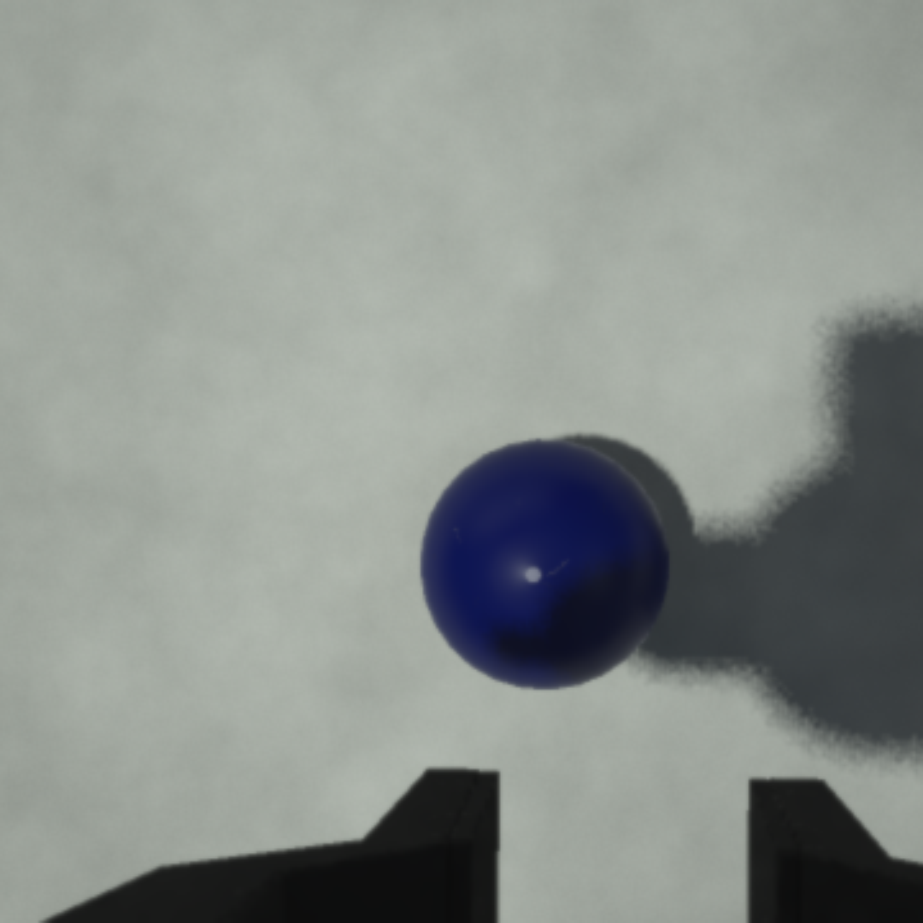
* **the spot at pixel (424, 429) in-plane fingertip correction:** Left 0.06 m and up 0.06 m.
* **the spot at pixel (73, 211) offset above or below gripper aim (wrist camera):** Up 0.13 m.
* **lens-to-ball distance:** 0.21 m.
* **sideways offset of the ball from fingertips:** Left 0.02 m.
